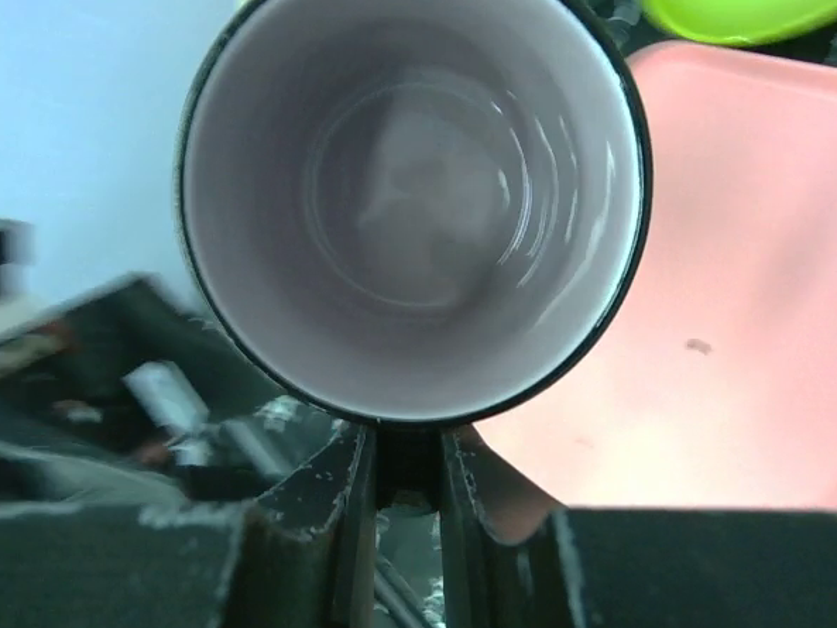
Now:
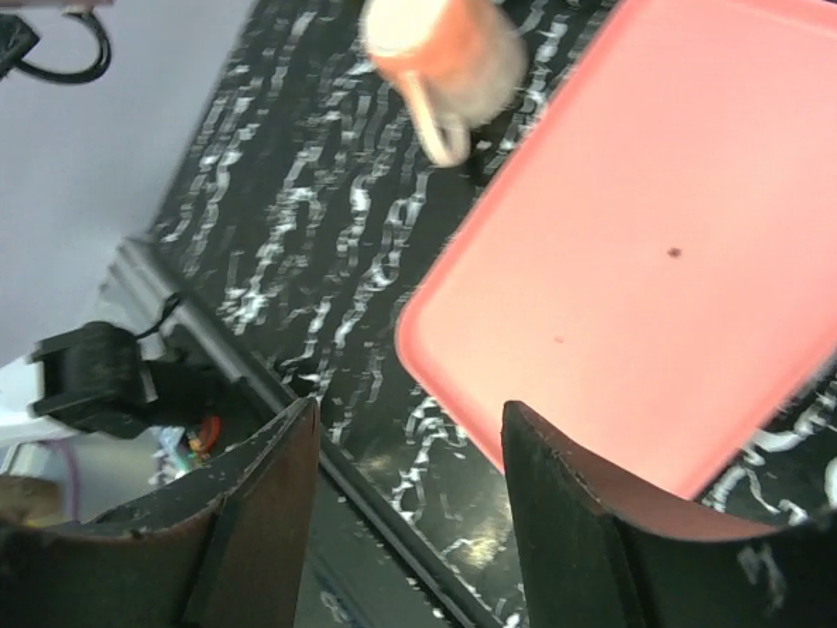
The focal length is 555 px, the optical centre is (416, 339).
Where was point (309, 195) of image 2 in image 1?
hidden
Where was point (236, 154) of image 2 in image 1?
hidden
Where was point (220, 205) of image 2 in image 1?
hidden
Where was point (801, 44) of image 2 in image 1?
[816, 126]
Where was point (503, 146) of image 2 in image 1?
hidden
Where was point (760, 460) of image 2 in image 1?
hidden
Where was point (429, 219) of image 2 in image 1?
hidden
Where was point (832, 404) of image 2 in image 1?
out of view
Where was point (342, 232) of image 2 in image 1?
hidden
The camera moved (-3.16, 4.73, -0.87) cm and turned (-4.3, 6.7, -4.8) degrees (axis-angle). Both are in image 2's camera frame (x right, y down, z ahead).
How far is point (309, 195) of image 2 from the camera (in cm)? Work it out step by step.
In image 1: hidden, so can't triangulate
Estimated depth ≈ 51.7 cm
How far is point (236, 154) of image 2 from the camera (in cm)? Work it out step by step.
In image 1: hidden, so can't triangulate
Estimated depth ≈ 60.3 cm
